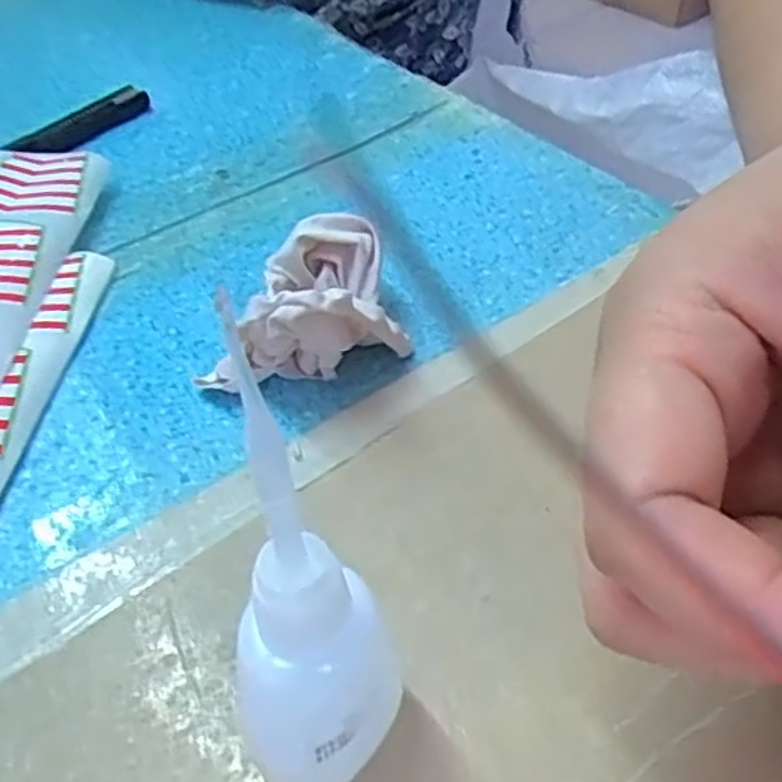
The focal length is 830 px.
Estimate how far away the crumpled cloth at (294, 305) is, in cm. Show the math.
Opposite edges: (195, 382), (400, 325)
Actual size: about 6.5 cm
Size in the image = sqrt((400 - 195)^2 + (382 - 325)^2) = 213 px
Distance from the camera = focal length * actual size / size in the image = 830 * 6.5 / 213 = 25.3 cm
